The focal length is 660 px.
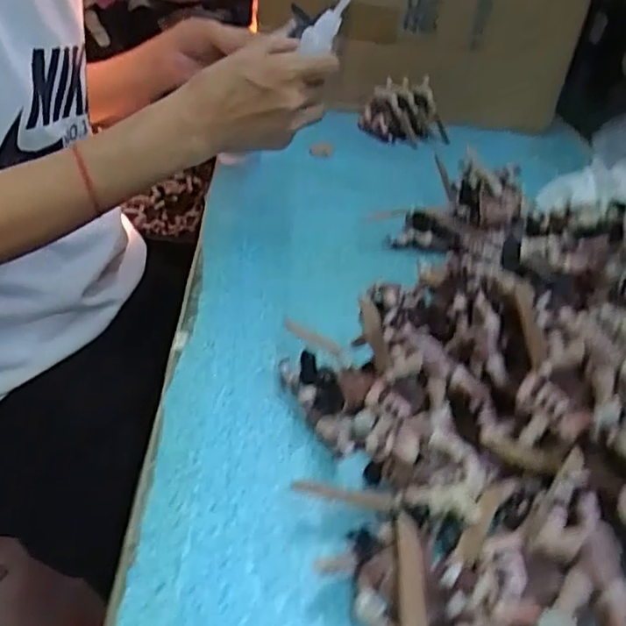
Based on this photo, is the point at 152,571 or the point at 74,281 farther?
the point at 74,281

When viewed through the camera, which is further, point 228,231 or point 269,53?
point 228,231

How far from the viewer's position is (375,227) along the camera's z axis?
525 mm

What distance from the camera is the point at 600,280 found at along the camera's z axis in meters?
0.353

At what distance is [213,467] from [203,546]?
0.043m

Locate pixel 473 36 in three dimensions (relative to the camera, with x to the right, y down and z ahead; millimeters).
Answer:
(169, -293, 700)

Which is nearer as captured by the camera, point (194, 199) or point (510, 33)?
point (510, 33)

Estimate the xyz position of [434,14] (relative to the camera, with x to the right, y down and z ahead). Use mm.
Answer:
(128, -314, 697)

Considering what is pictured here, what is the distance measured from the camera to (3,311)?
54.4 cm

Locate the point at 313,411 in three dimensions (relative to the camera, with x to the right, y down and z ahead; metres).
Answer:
(0.000, 0.050, 0.335)

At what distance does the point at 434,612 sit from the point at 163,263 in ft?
1.728

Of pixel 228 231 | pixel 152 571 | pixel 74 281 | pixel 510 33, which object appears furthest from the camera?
pixel 510 33

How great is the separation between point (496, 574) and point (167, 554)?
0.428 ft

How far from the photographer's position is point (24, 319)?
55.2cm

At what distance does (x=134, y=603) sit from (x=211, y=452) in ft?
0.269

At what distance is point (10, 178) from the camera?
16.39 inches

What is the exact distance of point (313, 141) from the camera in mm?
676

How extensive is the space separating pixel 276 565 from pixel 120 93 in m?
0.582

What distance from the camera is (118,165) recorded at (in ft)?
1.452

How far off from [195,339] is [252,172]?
262 millimetres

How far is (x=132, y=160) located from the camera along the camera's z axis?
0.445m

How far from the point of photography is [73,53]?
0.560 meters

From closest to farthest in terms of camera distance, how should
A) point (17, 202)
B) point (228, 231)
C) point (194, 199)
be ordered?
point (17, 202)
point (228, 231)
point (194, 199)
